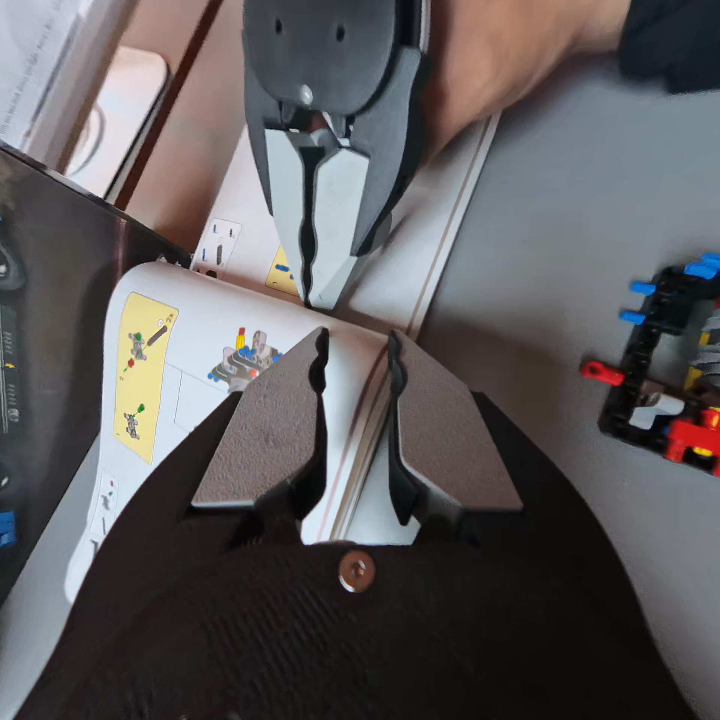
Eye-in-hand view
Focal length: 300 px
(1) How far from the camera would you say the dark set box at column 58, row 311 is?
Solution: 192mm
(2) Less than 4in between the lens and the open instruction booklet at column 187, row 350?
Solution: no
